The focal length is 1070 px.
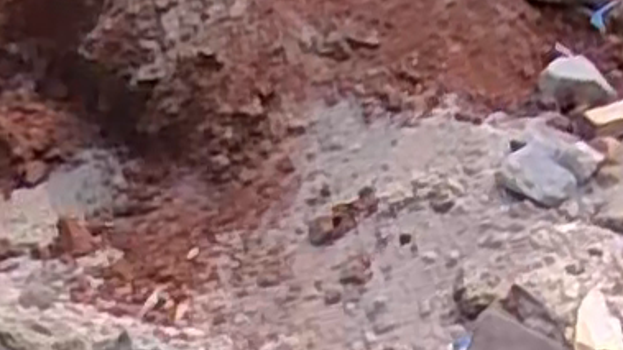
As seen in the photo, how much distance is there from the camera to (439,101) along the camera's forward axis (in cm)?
139.5

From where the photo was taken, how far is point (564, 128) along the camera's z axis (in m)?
1.331

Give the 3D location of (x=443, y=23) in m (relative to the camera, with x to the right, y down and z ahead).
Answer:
(0.186, -0.214, 1.494)

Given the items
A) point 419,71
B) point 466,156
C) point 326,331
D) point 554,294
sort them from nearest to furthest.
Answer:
point 554,294 < point 326,331 < point 466,156 < point 419,71

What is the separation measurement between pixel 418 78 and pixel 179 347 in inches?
19.42

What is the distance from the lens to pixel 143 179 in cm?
147.2

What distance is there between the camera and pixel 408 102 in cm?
137.1

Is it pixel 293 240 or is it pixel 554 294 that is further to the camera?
pixel 293 240

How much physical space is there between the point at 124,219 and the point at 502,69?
555 mm

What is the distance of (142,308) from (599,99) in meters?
0.642

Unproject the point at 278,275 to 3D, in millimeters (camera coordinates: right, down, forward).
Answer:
(-38, 118, 1264)

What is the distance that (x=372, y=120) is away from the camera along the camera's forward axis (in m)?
1.367

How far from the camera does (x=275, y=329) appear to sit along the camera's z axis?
1197mm

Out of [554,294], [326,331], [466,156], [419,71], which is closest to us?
[554,294]

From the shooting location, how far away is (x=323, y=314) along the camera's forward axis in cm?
119.3

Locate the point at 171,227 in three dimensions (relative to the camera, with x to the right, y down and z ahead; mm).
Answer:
(-174, 66, 1346)

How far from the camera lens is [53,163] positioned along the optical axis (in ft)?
4.984

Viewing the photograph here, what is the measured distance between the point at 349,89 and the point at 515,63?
9.79 inches

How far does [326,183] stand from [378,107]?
131 millimetres

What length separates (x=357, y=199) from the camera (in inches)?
50.39

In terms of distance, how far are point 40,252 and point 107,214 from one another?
0.346 feet

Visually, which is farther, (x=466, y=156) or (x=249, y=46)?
(x=249, y=46)

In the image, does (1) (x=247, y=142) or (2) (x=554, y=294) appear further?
(1) (x=247, y=142)
